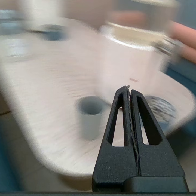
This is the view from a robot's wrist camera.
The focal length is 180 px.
The cup @ (x=91, y=119) and pixel (x=181, y=143) differ in depth, and the closer of them is the cup @ (x=91, y=119).
In camera coordinates, pixel (x=39, y=43) has a depth of 106.0 centimeters.
Looking through the camera, pixel (x=2, y=120) is about 152.5 centimeters away.
Relative to the camera, pixel (x=27, y=26) sits at a depth of 124.5 centimeters.
In terms of distance to the camera, between pixel (x=11, y=57) and pixel (x=96, y=16) the larger belongs to pixel (x=96, y=16).
In this image, the depth of pixel (x=82, y=172) is roughly 45.0 centimeters.
Measured in 3D, the distance from pixel (x=96, y=16) to the cup @ (x=91, y=119) is 129.7 centimeters.
